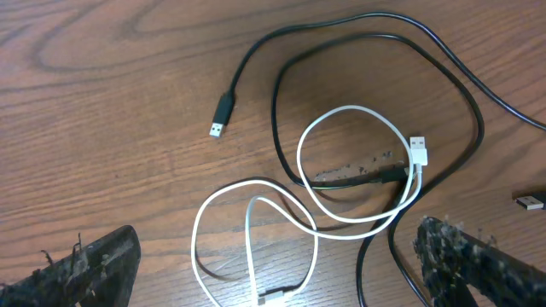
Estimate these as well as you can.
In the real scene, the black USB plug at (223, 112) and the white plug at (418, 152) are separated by 0.178 m, point to point.
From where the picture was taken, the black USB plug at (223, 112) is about 0.262 m away.
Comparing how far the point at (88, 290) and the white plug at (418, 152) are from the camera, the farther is the white plug at (418, 152).
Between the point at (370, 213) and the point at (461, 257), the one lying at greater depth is the point at (370, 213).
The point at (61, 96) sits 0.286 m from the camera.
